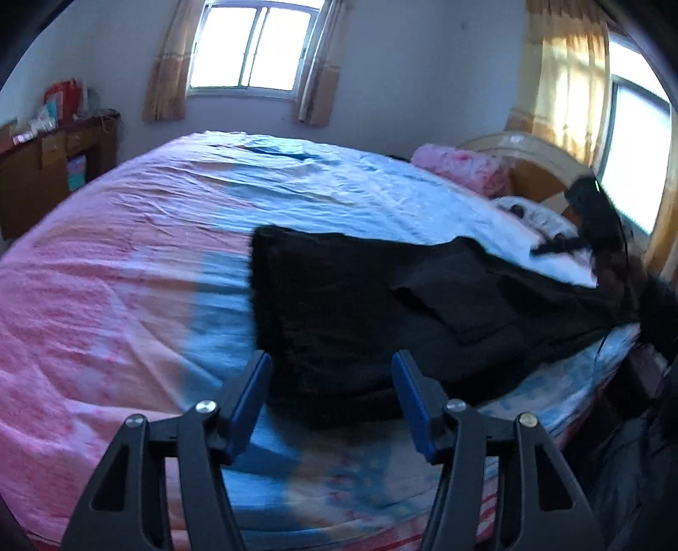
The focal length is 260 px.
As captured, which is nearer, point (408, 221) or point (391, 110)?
point (408, 221)

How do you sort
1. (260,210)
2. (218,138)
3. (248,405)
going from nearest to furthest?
(248,405) < (260,210) < (218,138)

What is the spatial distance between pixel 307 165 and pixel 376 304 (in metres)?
0.512

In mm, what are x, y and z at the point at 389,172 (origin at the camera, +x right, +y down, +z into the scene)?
(215, -435, 871)

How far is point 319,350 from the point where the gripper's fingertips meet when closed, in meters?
0.025

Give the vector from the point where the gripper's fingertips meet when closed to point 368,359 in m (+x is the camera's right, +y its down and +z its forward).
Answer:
(0.024, 0.009, 0.027)

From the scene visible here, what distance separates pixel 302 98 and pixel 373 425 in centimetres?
226.0

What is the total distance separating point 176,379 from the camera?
0.395 feet

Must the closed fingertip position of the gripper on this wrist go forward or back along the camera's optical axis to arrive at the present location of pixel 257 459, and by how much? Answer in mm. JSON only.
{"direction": "back", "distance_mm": 27}

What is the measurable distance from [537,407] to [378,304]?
0.617 ft

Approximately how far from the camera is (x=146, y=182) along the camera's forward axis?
0.274m

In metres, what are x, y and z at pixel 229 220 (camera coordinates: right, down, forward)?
(-0.116, -0.079, 0.273)

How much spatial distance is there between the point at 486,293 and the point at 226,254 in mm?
257

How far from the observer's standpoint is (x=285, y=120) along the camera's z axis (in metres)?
1.856

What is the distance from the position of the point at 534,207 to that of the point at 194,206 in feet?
4.374

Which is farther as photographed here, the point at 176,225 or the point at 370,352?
the point at 176,225

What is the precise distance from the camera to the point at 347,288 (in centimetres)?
19.8

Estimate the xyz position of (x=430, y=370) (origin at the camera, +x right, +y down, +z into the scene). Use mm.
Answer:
(66, 53, 157)

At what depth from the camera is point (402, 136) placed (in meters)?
2.193

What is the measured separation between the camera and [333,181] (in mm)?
540

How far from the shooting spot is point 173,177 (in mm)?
312

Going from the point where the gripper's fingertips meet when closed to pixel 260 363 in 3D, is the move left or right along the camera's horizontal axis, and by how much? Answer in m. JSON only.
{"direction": "left", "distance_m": 0.029}

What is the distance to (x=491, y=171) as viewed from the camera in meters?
1.178

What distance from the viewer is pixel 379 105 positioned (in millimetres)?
1950

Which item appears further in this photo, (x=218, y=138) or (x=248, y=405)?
(x=218, y=138)

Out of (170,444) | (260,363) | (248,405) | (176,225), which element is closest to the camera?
(170,444)

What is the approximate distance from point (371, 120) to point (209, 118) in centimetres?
145.9
